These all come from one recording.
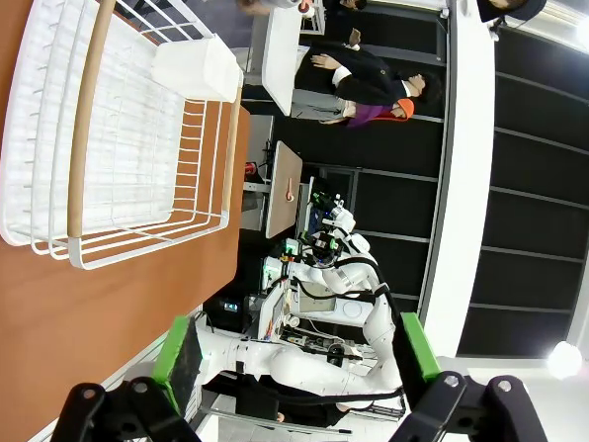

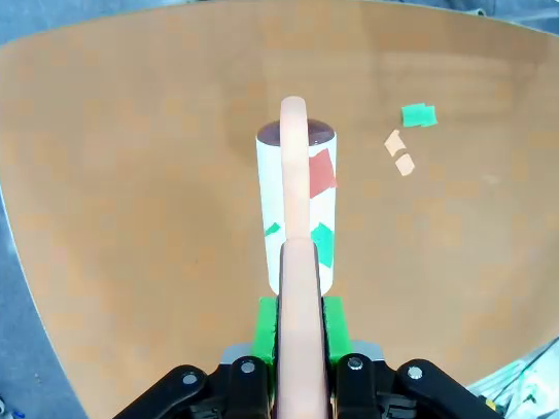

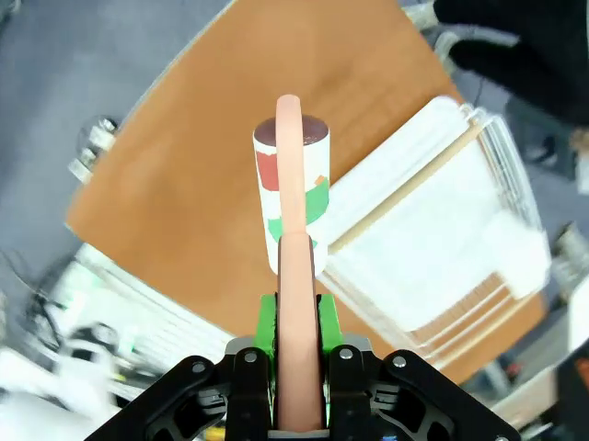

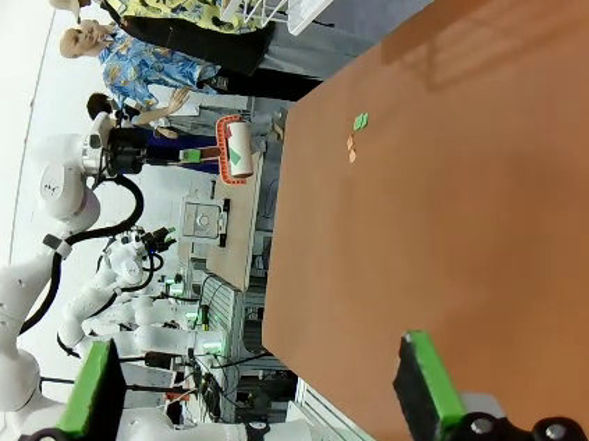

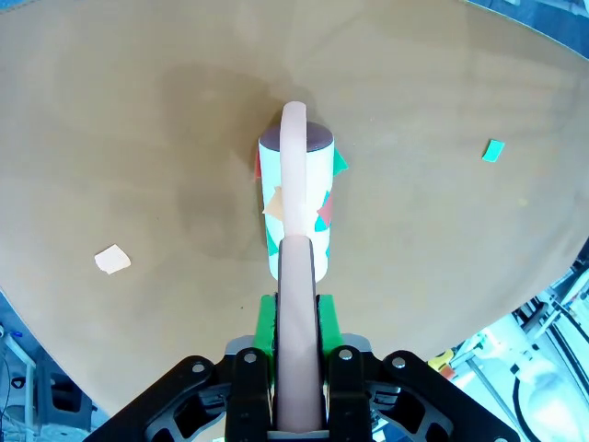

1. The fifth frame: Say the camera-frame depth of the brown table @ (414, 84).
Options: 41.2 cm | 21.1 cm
21.1 cm
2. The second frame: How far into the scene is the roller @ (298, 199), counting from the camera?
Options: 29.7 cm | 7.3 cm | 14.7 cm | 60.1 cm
14.7 cm
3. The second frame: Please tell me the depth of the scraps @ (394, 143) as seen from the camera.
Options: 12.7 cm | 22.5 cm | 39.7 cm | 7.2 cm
39.7 cm
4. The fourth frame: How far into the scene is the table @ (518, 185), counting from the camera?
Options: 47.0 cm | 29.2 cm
47.0 cm
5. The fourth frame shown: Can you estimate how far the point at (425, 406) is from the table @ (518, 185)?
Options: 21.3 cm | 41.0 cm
41.0 cm
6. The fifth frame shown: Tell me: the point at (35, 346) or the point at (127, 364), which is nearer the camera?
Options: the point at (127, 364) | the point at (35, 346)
the point at (127, 364)
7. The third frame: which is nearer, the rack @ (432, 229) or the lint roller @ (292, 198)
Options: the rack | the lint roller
the lint roller
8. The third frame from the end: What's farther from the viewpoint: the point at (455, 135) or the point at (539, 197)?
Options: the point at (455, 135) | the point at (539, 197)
the point at (539, 197)
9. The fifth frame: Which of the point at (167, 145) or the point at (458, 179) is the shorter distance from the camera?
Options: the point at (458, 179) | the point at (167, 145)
the point at (167, 145)
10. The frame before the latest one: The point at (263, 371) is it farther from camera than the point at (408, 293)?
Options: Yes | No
Yes
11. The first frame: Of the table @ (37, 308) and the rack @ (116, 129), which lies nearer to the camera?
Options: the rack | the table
the table
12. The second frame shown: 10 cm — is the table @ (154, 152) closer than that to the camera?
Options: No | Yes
No
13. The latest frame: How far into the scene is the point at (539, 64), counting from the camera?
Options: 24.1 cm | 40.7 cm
24.1 cm
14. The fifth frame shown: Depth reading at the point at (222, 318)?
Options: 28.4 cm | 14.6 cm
28.4 cm
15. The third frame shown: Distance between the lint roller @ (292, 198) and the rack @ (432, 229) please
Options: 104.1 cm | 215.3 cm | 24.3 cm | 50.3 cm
50.3 cm
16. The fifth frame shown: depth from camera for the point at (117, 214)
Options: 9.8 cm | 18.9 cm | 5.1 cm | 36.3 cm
18.9 cm
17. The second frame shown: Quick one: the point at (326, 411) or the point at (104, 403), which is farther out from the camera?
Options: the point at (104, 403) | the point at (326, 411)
the point at (104, 403)
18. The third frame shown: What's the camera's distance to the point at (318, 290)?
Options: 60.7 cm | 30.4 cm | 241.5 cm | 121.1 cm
60.7 cm
